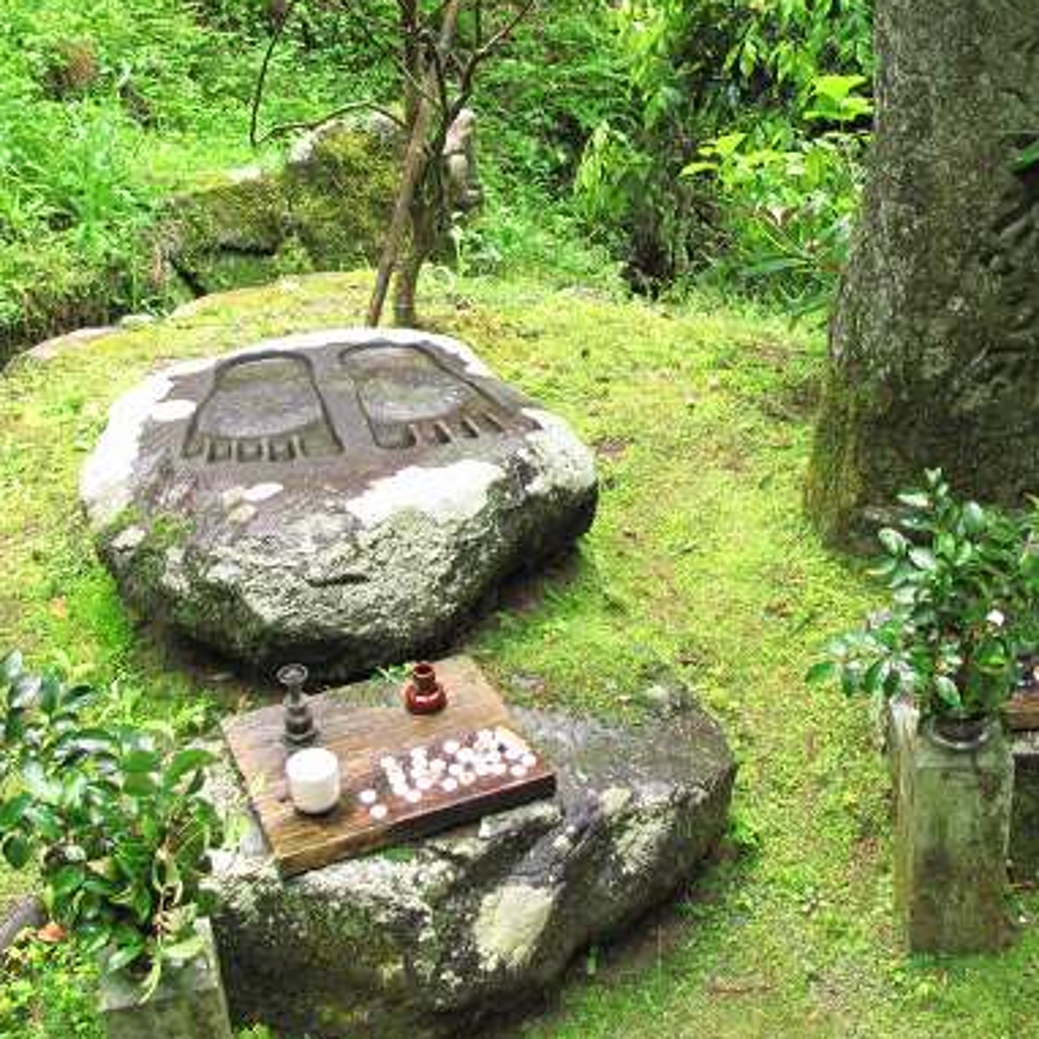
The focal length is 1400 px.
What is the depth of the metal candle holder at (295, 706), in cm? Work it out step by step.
Endpoints: (295, 663), (302, 747)
Actual size ≈ 17.2 cm
Size in the image = √((302 - 295)² + (747 - 663)²) = 84 px
Distance from the camera = focal length × actual size / size in the image = 1400 × 17.2 / 84 = 286.7 cm
